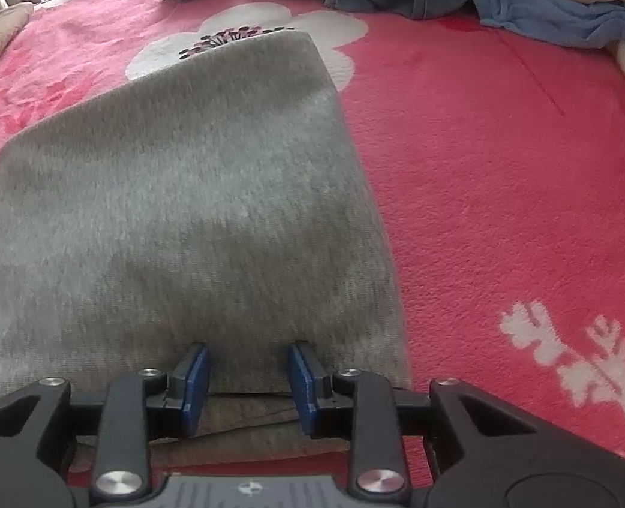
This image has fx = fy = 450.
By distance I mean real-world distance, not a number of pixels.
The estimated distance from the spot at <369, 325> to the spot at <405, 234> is 9 centimeters.
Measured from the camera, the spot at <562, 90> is 31 centimeters away.
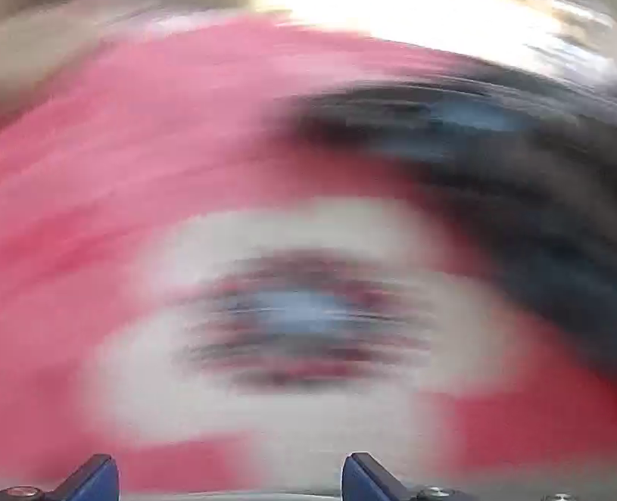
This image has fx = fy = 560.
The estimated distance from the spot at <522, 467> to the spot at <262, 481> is 13 centimeters.
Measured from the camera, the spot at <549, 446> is 27 centimeters away.
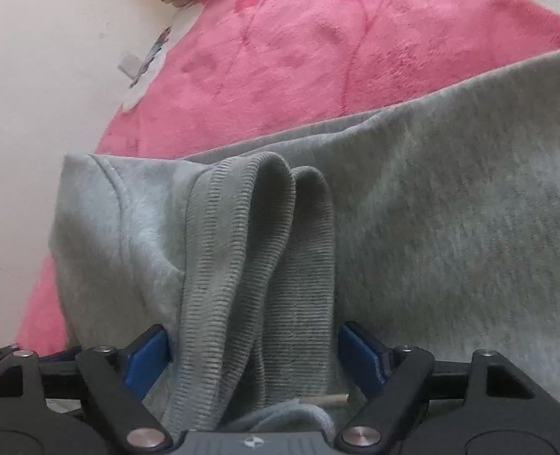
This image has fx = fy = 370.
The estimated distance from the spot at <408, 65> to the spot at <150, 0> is 137 centimeters.
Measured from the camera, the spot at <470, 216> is 12 centimeters away.
